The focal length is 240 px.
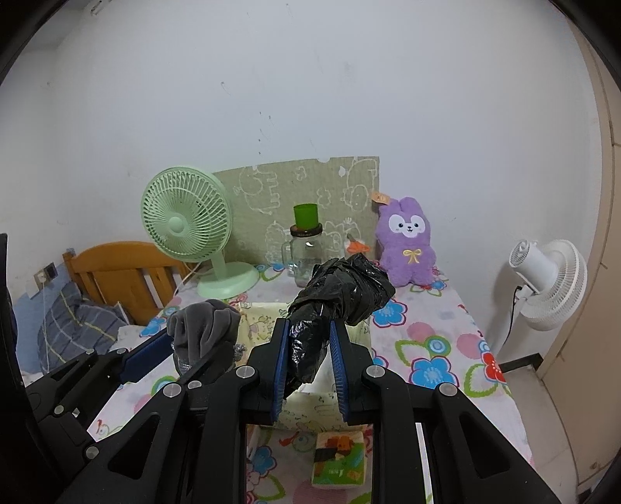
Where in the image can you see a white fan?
(551, 283)

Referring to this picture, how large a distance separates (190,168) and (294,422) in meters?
0.439

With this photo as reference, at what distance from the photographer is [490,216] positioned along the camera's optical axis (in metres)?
0.549

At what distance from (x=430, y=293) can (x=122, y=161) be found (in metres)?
0.999

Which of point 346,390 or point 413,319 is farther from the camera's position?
point 413,319

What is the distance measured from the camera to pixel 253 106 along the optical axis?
0.497 meters

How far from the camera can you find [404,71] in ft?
1.347

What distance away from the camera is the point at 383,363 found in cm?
33.2

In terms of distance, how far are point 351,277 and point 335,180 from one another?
0.491 meters

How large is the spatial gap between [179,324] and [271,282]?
0.463 m

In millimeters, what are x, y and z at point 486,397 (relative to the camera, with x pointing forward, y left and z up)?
(229, -252, -188)

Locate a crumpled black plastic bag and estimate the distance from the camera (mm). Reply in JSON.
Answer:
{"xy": [341, 295], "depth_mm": 124}

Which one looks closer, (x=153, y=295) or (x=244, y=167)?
(x=244, y=167)

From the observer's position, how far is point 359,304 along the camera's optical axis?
0.133 m

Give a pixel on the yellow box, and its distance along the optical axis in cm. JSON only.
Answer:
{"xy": [263, 322], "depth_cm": 35.2}

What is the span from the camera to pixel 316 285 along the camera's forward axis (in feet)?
0.434

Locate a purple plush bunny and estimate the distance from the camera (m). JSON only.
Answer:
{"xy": [407, 248], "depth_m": 0.496}

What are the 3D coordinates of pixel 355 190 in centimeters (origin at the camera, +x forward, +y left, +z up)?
(57.8, -11.8, 19.1)

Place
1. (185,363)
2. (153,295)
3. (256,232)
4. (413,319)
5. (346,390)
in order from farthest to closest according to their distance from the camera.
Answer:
(153,295) → (256,232) → (413,319) → (185,363) → (346,390)

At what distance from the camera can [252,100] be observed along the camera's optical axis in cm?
49.0

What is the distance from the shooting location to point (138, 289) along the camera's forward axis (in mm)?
779
